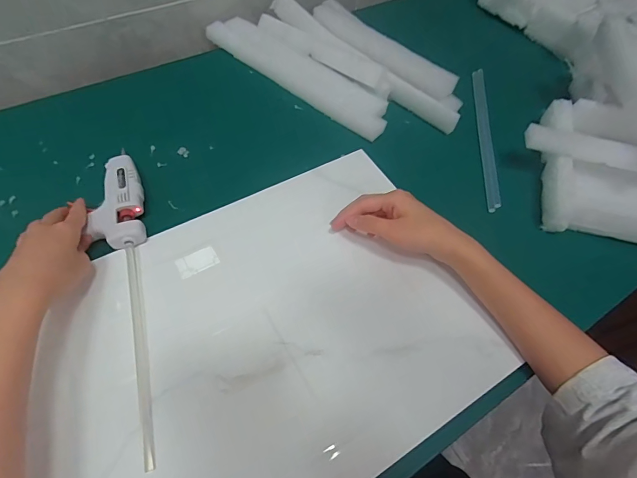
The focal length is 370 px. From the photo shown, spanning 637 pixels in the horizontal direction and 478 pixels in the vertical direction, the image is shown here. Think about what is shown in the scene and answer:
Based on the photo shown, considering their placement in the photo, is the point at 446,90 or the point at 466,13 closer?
the point at 446,90

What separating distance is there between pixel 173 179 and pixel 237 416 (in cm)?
27.5

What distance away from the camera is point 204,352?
333 millimetres

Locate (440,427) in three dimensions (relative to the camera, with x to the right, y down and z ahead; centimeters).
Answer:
(10.5, 16.3, 32.1)

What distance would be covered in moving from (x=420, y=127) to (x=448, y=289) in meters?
0.25

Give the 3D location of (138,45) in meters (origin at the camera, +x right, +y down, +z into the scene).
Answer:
(-0.267, -0.286, 0.556)

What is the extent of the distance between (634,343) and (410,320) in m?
0.95

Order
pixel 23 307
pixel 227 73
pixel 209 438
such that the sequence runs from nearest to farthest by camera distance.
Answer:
pixel 23 307 → pixel 209 438 → pixel 227 73

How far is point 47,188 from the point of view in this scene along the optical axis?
42.1 cm

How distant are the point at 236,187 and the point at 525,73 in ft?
1.62

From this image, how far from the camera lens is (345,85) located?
1.726 feet

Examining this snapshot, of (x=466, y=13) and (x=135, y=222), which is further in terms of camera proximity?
(x=466, y=13)

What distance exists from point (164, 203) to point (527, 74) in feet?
1.90

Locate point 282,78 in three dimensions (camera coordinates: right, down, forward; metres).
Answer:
(-0.052, -0.233, 0.549)

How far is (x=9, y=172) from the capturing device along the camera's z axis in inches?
16.63

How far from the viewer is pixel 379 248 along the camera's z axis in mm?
403

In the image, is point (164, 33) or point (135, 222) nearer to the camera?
point (135, 222)

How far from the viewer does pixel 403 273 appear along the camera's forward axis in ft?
1.28

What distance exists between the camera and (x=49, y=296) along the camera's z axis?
280mm

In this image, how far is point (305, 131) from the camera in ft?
1.67

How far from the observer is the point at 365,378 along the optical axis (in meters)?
0.34

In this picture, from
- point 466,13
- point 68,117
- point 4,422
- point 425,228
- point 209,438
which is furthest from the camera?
point 466,13

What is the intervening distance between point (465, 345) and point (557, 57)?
552mm
